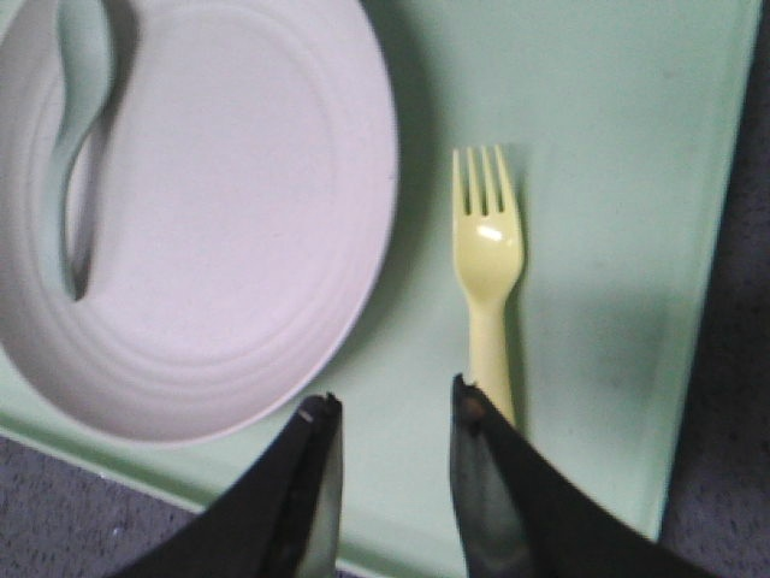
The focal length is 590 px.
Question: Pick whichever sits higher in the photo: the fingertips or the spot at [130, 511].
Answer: The fingertips

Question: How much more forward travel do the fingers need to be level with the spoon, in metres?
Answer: 0.204 metres

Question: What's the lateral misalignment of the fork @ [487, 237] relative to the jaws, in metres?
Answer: Right 0.035 metres

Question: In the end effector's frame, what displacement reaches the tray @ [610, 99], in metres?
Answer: Right 0.074 metres; up 0.055 metres; forward 0.113 metres

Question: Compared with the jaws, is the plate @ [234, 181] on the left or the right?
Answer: Left

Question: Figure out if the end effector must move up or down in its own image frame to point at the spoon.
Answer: Up

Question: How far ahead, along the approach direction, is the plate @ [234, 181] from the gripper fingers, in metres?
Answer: 0.160 metres

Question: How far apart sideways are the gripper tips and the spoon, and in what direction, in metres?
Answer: Left 0.144 metres

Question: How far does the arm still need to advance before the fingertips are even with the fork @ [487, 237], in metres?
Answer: 0.107 metres

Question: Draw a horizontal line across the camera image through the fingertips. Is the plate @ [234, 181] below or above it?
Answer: Above

